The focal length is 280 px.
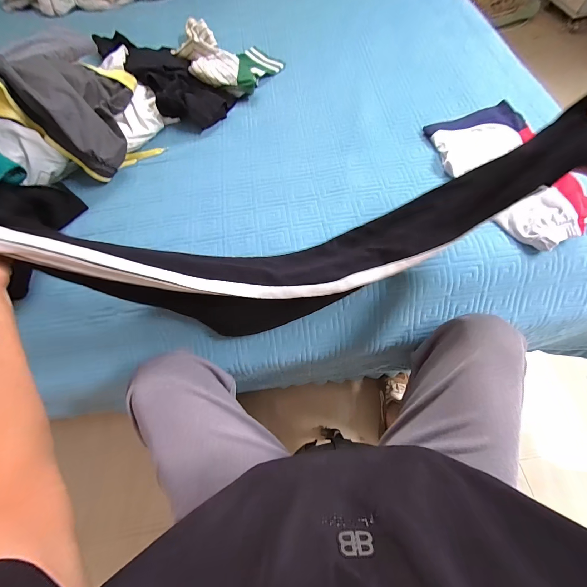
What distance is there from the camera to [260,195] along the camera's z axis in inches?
24.10

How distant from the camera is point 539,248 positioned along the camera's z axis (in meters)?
0.503

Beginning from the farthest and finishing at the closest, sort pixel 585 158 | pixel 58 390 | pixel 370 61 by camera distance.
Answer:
pixel 370 61
pixel 58 390
pixel 585 158

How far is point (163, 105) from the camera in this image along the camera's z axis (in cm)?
67.2

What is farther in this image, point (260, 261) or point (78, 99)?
point (78, 99)

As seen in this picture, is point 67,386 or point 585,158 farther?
point 67,386

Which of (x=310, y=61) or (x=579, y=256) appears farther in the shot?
(x=310, y=61)

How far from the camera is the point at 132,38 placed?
35.70 inches

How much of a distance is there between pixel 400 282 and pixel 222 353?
0.358 meters

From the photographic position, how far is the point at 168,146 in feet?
2.276

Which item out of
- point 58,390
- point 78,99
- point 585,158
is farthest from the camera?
point 78,99

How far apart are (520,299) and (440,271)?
0.172m

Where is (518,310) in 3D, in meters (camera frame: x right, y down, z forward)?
(0.433, 0.032, 0.545)

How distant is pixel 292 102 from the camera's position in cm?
74.0

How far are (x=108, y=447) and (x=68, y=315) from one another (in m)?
0.498

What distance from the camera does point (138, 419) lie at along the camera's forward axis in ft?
1.401

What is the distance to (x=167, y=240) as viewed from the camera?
57.0 cm

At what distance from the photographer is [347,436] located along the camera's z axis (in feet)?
2.733

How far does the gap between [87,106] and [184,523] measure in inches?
30.50

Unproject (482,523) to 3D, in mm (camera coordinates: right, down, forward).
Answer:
(142, 173, 213)

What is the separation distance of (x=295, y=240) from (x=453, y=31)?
33.08 inches

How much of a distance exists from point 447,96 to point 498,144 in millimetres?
210

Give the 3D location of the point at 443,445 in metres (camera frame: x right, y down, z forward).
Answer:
(0.220, 0.225, 0.417)
